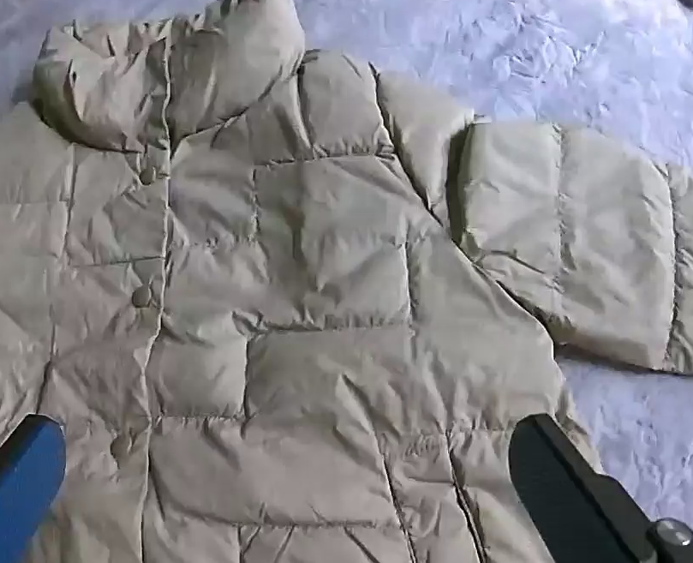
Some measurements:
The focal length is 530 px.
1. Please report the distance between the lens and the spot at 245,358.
The spot at 245,358 has a depth from the camera of 28.9 cm.
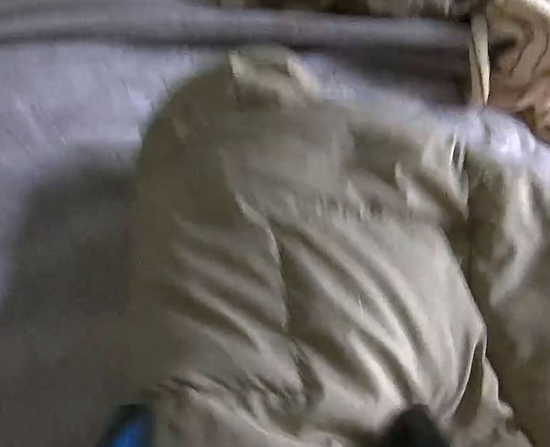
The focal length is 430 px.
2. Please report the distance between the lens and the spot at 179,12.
The spot at 179,12 has a depth from the camera of 37.7 cm.
